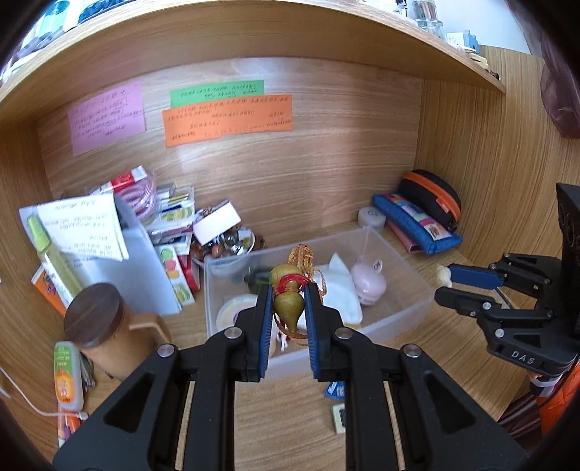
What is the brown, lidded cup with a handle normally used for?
Holding drinks
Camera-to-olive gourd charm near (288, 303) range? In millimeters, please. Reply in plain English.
111 millimetres or so.
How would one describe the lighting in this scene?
The scene is brightly and fairly evenly lit.
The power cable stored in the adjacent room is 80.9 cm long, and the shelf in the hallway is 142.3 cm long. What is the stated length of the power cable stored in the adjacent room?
80.9 cm
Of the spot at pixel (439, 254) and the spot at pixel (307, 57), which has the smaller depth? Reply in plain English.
It looks like the spot at pixel (307, 57) is nearer.
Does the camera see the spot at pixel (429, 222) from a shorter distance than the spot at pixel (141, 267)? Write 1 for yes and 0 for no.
0
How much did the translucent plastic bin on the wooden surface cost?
The price of the bin cannot be determined from the photo.
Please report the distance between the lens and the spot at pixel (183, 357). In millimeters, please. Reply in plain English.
It's 68 millimetres away.
